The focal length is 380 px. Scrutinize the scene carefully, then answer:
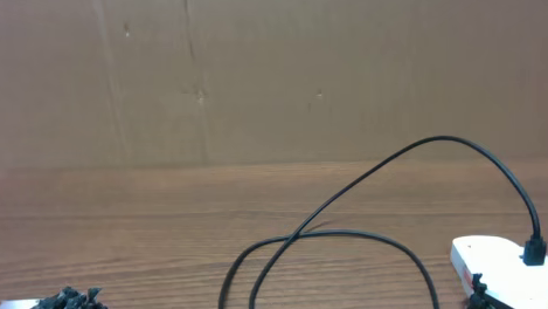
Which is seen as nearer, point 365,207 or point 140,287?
point 140,287

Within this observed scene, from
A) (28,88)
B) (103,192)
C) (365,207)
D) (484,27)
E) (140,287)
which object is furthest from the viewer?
(28,88)

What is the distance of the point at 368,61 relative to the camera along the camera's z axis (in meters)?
0.575

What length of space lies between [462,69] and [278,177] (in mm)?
320

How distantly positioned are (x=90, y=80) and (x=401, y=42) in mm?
495

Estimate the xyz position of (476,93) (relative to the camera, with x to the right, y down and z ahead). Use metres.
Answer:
(0.309, -0.093, 0.575)

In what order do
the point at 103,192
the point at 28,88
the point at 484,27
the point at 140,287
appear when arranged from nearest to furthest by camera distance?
the point at 140,287
the point at 484,27
the point at 103,192
the point at 28,88

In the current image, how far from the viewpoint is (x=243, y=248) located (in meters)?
0.430

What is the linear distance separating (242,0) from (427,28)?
0.271m

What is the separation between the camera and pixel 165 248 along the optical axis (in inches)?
17.37

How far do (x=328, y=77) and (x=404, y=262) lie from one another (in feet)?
1.024

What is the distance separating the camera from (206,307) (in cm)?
34.8

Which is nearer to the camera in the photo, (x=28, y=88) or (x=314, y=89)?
(x=314, y=89)

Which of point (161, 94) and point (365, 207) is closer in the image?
point (365, 207)

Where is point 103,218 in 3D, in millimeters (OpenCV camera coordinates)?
(-233, 87, 517)

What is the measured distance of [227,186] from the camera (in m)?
0.581

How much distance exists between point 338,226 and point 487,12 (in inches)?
14.69

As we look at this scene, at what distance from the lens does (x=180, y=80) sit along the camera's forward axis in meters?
0.615

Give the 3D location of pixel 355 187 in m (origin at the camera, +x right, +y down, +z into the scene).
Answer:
(0.118, 0.048, 0.543)

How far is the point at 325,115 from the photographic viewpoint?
2.007ft

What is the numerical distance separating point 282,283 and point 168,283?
117mm

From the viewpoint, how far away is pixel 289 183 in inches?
22.55

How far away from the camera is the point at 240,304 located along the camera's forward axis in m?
0.348
